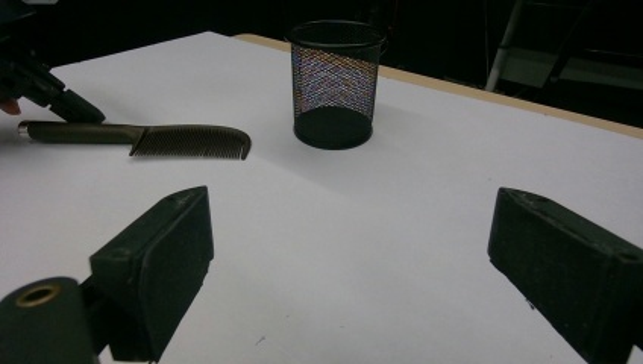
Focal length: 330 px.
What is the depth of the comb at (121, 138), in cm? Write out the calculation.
True size ≈ 21.3 cm
Endpoints: (23, 135), (250, 143)
Apparent size = sqrt((250 - 23)^2 + (143 - 135)^2) = 227 px
Distance = focal length * true size / apparent size = 330 * 21.3 / 227 = 31.0 cm
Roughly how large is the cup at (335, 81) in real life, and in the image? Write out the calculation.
True size ≈ 12.7 cm
Endpoints: (335, 20), (335, 149)
Apparent size = 149 - 20 = 129 px
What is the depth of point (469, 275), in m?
0.21
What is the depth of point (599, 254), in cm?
6.0
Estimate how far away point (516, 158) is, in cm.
31.1
